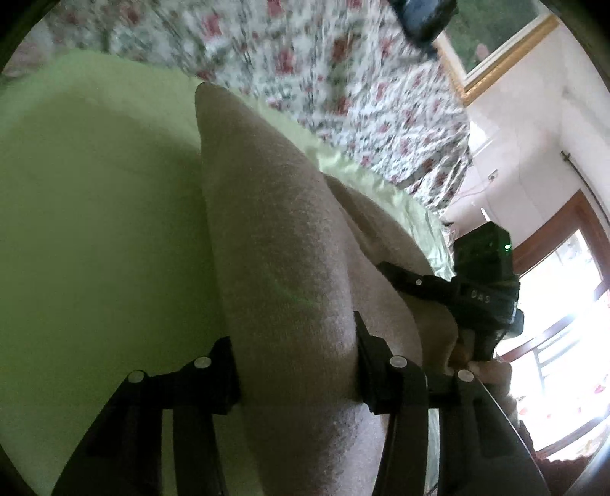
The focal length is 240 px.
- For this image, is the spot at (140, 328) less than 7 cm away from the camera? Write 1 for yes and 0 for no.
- 0
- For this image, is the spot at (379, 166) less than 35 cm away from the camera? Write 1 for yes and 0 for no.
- 0
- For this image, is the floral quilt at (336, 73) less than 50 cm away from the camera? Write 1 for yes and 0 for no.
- 1
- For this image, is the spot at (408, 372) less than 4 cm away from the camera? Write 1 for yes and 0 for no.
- 0
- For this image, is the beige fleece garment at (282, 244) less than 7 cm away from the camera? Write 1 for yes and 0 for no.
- 0
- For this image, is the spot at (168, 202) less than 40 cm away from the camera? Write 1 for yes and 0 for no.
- 1
